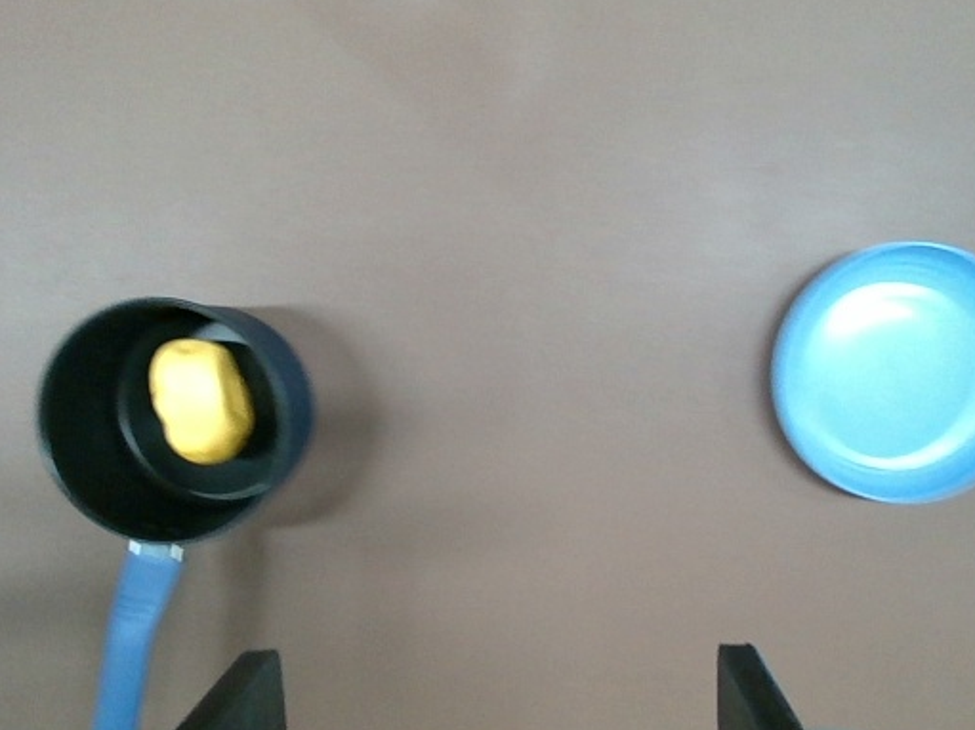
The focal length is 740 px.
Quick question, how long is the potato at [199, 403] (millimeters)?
about 95mm
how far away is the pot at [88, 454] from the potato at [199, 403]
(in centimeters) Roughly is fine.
about 10cm
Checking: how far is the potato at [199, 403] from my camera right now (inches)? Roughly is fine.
about 21in
